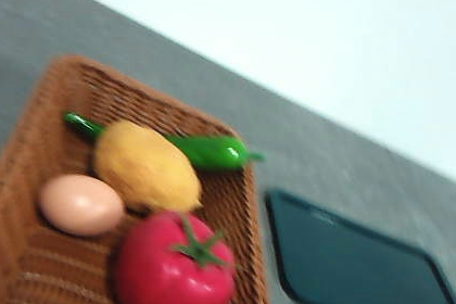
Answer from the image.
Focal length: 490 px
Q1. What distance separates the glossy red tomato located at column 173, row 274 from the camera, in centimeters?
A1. 30 cm

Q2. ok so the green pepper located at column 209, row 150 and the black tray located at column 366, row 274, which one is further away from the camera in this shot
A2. the black tray

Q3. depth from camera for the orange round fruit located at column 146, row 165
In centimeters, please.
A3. 37 cm

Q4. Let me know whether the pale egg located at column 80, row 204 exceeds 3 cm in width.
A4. yes

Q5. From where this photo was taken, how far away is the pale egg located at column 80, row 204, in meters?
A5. 0.34 m

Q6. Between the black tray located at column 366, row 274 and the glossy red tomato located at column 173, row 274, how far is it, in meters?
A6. 0.32 m

